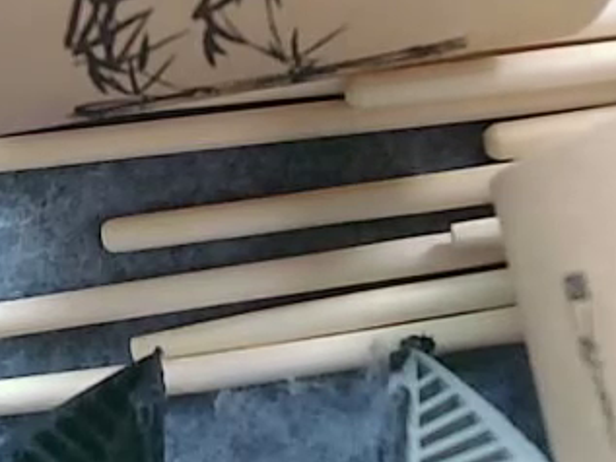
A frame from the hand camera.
Which of pixel (133, 96) or pixel (236, 299) is the shorter distance from the camera?

pixel (133, 96)

Please tell me the depth of the chopsticks at (206, 286) as seen from the camera. (in centimeters)

13.6 cm

What's the straight distance from the chopsticks at (206, 286) over to pixel (257, 362)? (in centimeters)

1.4 cm

How much distance separates the camera from pixel (479, 410)? (in centimeters)

10.9 cm

Pixel (440, 278) is how far from the camera? (in centimeters)

13.6 cm

